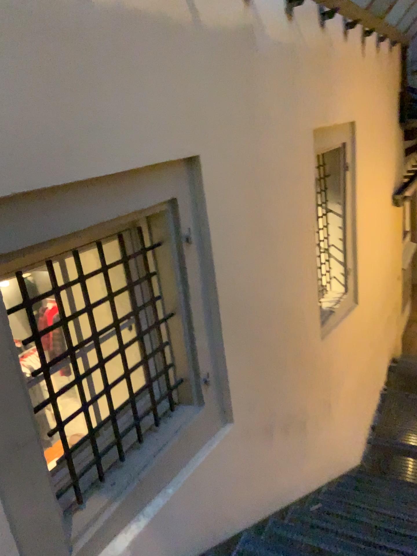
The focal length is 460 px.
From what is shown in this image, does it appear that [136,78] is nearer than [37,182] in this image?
No

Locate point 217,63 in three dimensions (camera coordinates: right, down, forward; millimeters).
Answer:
(44, -940, 2080)

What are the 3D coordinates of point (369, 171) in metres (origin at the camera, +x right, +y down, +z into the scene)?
(1.61, -1.00, 4.59)

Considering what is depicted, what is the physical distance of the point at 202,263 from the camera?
6.90 ft

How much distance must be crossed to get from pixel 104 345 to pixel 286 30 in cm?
210

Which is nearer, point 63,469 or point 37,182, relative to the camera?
point 37,182

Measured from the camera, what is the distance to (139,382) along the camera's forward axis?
2125 millimetres

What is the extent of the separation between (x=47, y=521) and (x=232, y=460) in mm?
1206

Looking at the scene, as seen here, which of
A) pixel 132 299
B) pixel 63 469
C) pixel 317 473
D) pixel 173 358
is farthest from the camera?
pixel 317 473

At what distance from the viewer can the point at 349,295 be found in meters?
4.45

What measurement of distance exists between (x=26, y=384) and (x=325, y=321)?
3.09 metres

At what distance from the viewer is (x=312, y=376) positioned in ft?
11.7

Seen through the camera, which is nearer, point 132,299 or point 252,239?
point 132,299

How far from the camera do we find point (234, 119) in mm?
2246

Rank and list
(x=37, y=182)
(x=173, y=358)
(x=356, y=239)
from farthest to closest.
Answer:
(x=356, y=239), (x=173, y=358), (x=37, y=182)

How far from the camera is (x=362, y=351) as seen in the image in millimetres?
4945

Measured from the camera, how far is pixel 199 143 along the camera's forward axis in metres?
1.99

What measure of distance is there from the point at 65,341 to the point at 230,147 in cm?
121

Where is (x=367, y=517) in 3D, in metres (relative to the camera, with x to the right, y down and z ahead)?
(0.95, 1.46, 2.76)

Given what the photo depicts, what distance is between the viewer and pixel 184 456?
206cm

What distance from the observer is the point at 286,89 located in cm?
279

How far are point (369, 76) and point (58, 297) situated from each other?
13.1 feet

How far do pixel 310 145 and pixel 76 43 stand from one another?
7.30 feet
